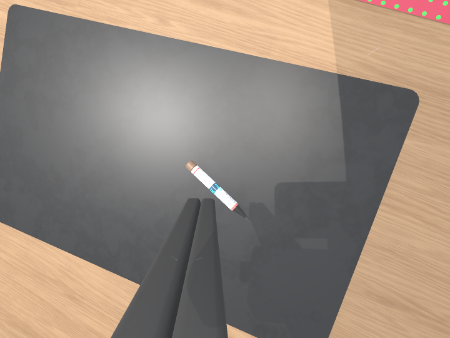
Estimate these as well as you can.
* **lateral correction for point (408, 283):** right
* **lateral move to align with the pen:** 0.1 centimetres right
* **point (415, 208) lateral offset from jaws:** 18.4 centimetres right
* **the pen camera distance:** 27.1 centimetres
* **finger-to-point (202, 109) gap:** 17.5 centimetres
